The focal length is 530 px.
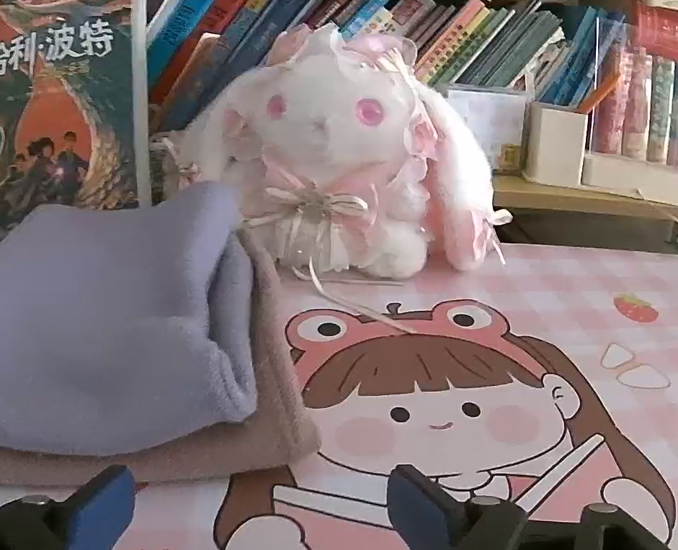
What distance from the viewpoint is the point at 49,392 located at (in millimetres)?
191

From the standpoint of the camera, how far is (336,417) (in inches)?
9.74

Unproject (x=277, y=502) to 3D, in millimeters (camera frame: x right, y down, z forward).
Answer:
(-23, 90, 199)

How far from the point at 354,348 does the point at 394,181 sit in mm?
116

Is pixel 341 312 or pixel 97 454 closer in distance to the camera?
pixel 97 454

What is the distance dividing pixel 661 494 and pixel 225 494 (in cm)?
19.9

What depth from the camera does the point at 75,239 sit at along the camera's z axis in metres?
0.307

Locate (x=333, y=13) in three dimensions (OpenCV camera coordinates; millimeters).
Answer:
(3, -232, 436)

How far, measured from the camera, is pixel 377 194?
13.79 inches

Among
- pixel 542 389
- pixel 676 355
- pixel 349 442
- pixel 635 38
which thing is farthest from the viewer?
pixel 635 38

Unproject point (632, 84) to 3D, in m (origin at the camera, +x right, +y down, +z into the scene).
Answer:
(0.300, -0.198, 0.461)

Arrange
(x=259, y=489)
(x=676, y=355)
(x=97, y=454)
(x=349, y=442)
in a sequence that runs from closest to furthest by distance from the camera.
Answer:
(x=97, y=454), (x=259, y=489), (x=349, y=442), (x=676, y=355)

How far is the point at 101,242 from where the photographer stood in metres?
0.306

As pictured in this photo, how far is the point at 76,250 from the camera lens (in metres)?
0.295

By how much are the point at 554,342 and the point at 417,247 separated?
111mm

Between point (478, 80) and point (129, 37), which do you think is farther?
point (478, 80)

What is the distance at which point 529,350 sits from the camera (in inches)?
11.91

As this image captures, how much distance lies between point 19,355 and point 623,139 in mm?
535

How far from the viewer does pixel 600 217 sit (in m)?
0.470

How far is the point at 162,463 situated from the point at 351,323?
157 millimetres

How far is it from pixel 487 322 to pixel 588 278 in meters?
0.126

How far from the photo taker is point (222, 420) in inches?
7.16

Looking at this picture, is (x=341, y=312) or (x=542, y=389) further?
(x=341, y=312)
